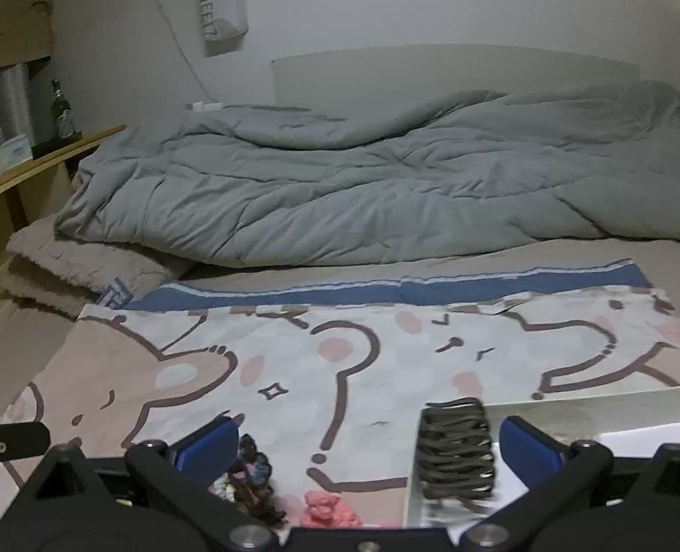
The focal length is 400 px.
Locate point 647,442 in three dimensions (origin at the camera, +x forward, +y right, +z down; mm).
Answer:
(283, 297, 154)

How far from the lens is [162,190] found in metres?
0.75

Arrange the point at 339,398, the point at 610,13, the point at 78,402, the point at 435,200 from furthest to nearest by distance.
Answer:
the point at 610,13 > the point at 435,200 > the point at 78,402 > the point at 339,398

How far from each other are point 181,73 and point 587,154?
1.20m

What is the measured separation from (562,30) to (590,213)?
0.73 m

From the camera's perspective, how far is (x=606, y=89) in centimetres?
83.3

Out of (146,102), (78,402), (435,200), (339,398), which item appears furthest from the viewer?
(146,102)

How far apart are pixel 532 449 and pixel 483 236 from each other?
0.65m

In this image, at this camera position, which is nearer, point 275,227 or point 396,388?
point 396,388

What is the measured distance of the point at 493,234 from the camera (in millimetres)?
699

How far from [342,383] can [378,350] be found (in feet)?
0.22

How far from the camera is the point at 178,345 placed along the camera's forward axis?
1.821ft

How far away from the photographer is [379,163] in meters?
0.90

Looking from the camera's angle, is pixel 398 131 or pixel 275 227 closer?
pixel 275 227

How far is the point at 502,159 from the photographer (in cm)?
74.1

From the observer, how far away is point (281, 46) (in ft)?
3.54

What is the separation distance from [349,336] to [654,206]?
67.4 cm

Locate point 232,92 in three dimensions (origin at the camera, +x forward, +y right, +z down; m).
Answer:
(1.161, -0.346, -0.587)

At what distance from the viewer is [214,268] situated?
2.711 ft

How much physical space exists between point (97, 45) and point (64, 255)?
3.027 feet

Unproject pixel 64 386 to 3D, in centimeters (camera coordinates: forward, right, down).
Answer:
(49.3, -42.3, 15.1)

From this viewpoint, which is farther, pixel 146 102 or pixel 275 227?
pixel 146 102

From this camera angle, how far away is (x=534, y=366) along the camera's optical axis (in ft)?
1.36
